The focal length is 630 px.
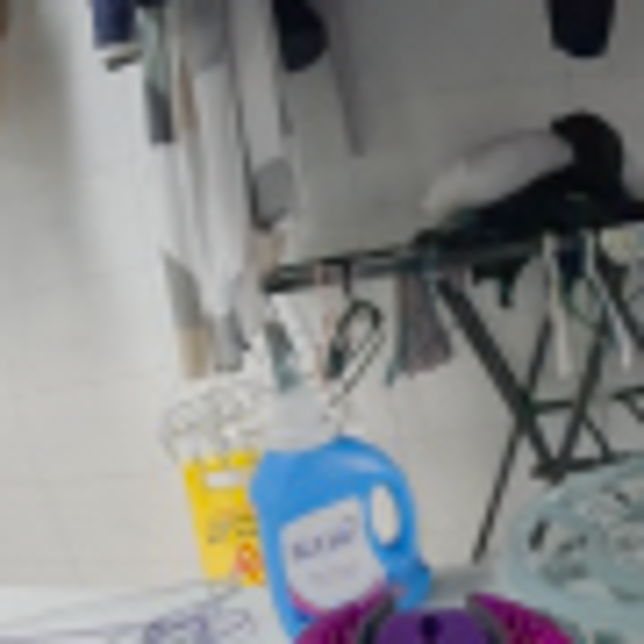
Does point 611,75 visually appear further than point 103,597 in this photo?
Yes

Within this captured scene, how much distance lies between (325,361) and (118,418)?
1.069 m

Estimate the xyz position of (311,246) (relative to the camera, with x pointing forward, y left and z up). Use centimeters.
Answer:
(169.0, 3.3, 20.3)

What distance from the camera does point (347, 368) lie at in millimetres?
1064

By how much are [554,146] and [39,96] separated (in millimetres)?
1505

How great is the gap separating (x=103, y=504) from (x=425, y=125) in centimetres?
153.4

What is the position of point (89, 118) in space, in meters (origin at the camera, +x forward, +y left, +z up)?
(1.707, 0.712, 0.602)

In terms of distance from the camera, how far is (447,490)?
1.789 meters

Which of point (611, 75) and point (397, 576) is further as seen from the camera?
point (611, 75)

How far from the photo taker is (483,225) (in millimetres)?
1299

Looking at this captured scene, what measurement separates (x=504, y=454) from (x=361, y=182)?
83.2 centimetres

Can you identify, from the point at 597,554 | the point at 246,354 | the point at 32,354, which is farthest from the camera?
the point at 32,354

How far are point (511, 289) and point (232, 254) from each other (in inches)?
24.46

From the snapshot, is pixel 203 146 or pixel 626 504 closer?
pixel 626 504

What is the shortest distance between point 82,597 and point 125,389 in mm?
1189

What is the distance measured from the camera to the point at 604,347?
3.406ft

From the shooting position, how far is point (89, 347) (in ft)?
6.015

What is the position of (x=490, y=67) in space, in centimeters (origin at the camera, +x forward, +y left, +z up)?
(154.7, -42.7, 69.1)

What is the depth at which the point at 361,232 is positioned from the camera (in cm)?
166.8

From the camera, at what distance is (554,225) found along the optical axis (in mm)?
1116

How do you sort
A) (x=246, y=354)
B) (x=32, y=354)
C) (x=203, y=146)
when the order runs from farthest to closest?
(x=32, y=354) > (x=246, y=354) > (x=203, y=146)

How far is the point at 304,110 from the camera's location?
1621 millimetres

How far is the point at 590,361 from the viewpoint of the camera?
1079 mm
